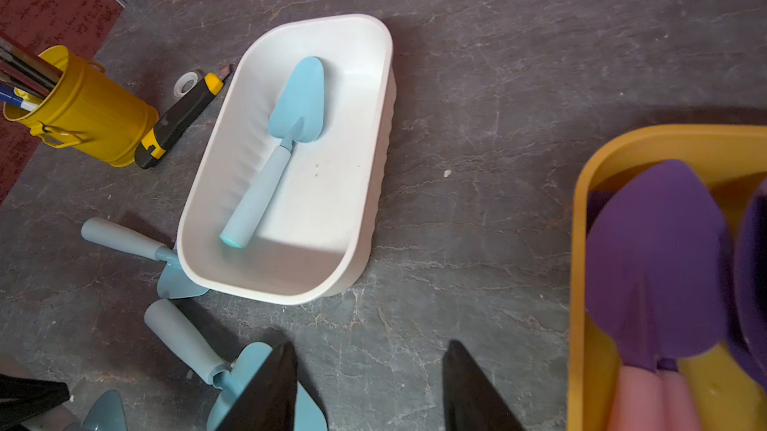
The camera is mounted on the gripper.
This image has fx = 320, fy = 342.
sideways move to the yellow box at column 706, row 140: 18.9 centimeters to the right
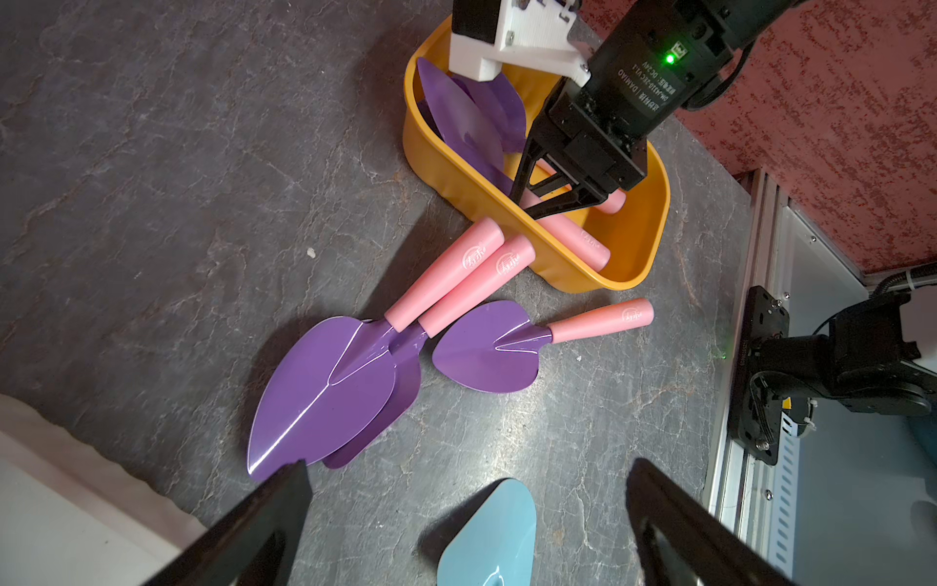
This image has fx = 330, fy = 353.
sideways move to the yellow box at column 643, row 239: 16.4 centimeters to the right
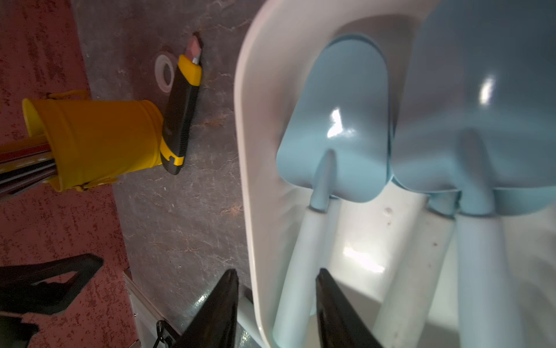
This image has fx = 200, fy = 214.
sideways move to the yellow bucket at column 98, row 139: 20.2 centimeters to the left
